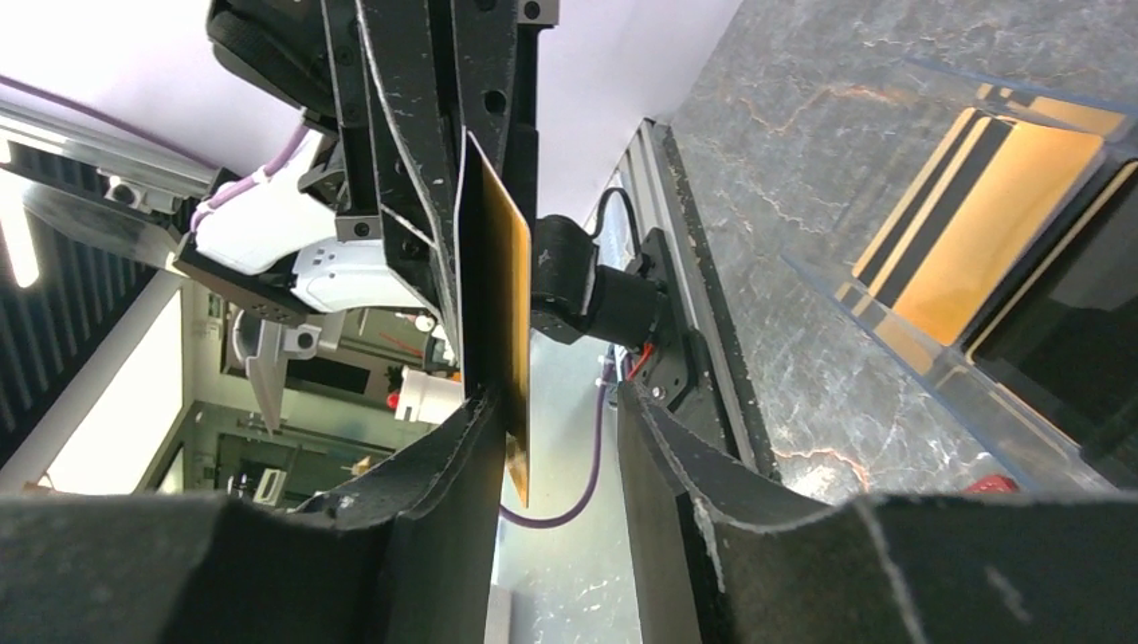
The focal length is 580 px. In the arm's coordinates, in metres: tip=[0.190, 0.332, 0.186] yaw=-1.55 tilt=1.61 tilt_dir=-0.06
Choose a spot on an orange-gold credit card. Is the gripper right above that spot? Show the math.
Orange-gold credit card: at (491, 231)
Spot straight below the gripper: (1019, 526)
Gap right in the image ≈ 0.030 m (measured in the arm's xy plane; from this camera angle, the point appears left of the landing spot)
Gap up in the image ≈ 0.014 m
Image right, in the arm's axes = (cos(yaw), sin(yaw)) = (cos(-1.55), sin(-1.55)) = (0.021, -1.000)
Image up, in the arm's axes = (-sin(yaw), cos(yaw)) = (1.000, 0.021)
Move = gap right × image right + gap up × image up = 0.030 × (0.021, -1.000) + 0.014 × (1.000, 0.021) = (0.015, -0.030) m
Goal = tip + move = (0.190, 0.332) + (0.015, -0.030) = (0.205, 0.302) m
Distance to move = √(0.015² + (-0.030)²) = 0.034 m
Lined up (within 0.02 m)? 0.034 ≥ 0.02, so no
